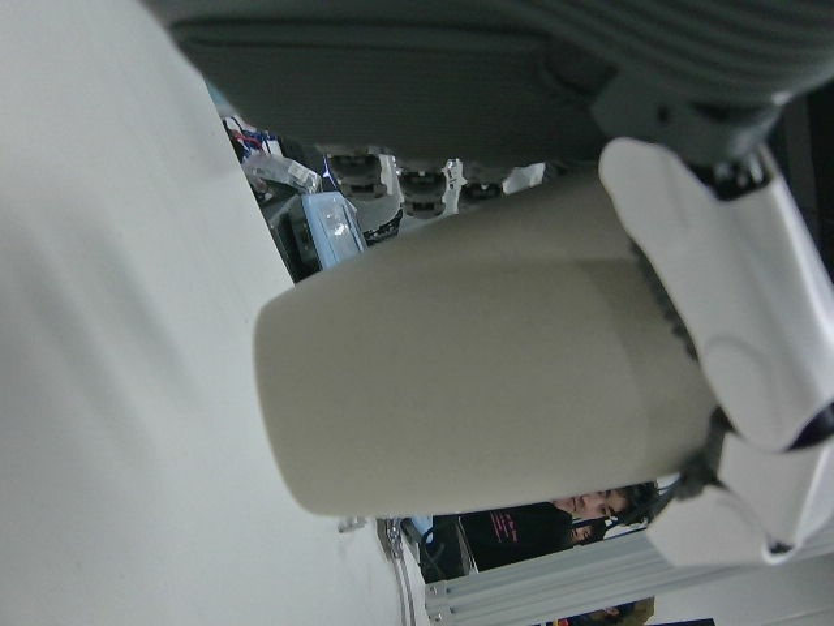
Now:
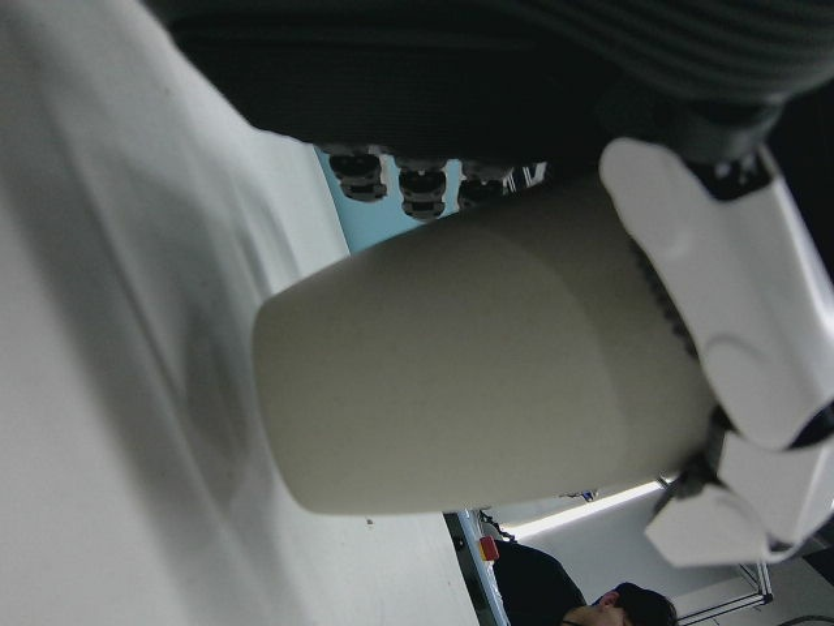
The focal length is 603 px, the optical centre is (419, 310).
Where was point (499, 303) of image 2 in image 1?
moved
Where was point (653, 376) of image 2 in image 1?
moved
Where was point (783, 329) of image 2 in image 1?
moved
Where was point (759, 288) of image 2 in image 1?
moved
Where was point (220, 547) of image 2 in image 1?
out of view
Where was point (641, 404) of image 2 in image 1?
moved
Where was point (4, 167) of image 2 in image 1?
out of view
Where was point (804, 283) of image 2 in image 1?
moved
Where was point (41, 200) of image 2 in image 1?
out of view
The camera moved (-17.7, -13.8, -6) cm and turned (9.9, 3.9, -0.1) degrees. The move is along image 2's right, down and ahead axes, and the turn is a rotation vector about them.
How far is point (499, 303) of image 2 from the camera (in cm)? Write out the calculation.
In image 1: it moved, so can't triangulate
Estimated depth ≈ 10.9 cm
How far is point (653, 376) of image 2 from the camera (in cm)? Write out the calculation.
In image 1: it moved, so can't triangulate
Estimated depth ≈ 10.2 cm
